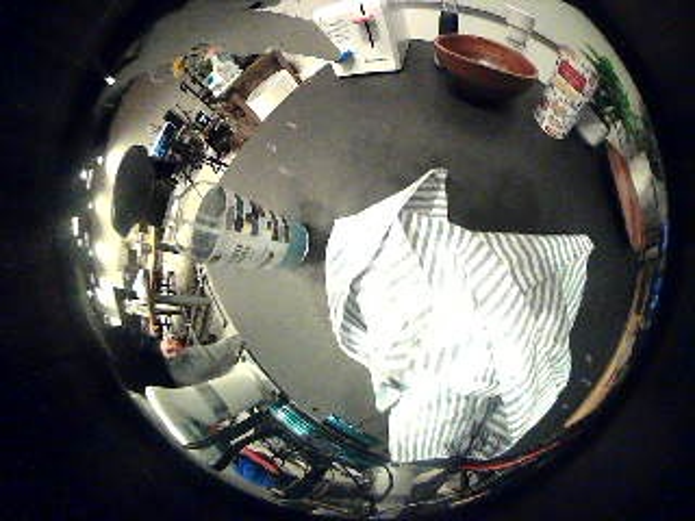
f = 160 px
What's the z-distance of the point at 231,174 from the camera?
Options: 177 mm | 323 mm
323 mm

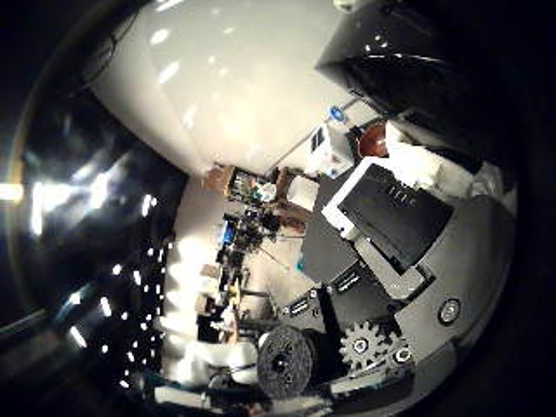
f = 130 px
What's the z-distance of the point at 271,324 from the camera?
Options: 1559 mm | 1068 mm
1559 mm

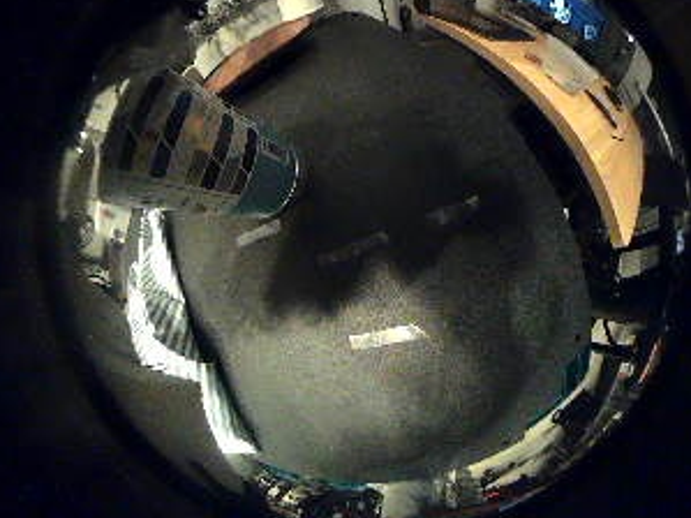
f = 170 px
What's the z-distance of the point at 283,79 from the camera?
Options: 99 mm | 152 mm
152 mm

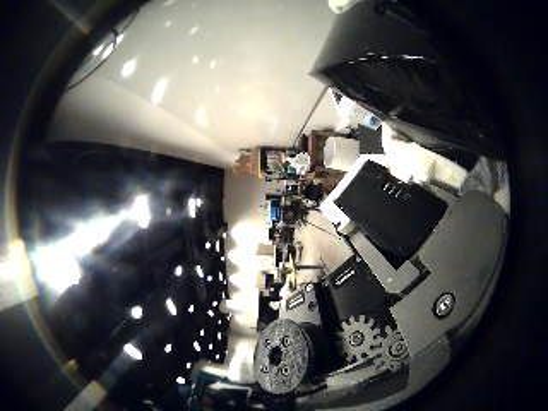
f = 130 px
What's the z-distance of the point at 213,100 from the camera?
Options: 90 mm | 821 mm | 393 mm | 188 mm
821 mm

